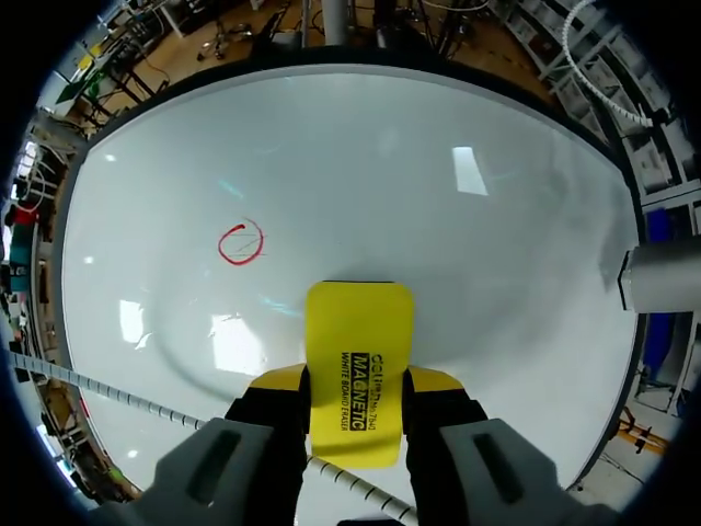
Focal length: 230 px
Operator: What's the distance to the surface at (329, 429) from the camera position? Report lengths in centimetres. A rough figure will do. Just the number.
Robot: 9
Operator: Please give distance of the surface at (329, 429) from the surface at (300, 281). Report lengths in centimetres. A rough figure will do. Just the number.
Robot: 8
Operator: If I drew a straight line from the surface at (501, 267) to the surface at (183, 221), how long would it be? Report lengths in centimetres. A rough figure will do. Just the number.
Robot: 22
Operator: Quick sanity check: the surface at (501, 267) more than 20 cm out from the camera? Return a boolean.
Robot: False
Operator: What's the distance to the surface at (546, 193) from the camera position? Report lengths in centimetres. A rough figure will do. Just the number.
Robot: 13
Operator: Compute the norm of the vector from the surface at (546, 193) to the surface at (215, 330). Report lengths in centimetres. A rough figure will do. Just the number.
Robot: 27
